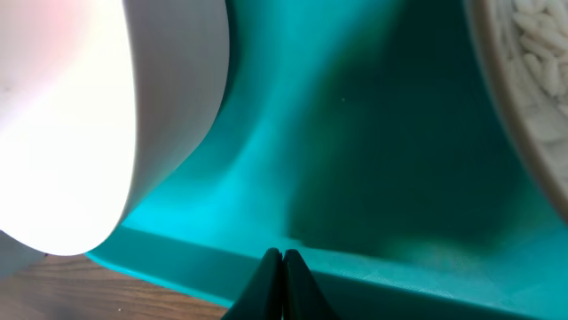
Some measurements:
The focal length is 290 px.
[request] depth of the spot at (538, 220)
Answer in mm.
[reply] 75mm
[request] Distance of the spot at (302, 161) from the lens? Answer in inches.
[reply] 3.8in
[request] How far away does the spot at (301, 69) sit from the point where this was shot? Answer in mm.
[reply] 86mm
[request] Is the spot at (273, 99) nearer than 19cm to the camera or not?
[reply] yes
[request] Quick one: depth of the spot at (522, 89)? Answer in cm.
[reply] 6.6cm
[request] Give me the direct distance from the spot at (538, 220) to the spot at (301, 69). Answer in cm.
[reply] 7.6cm
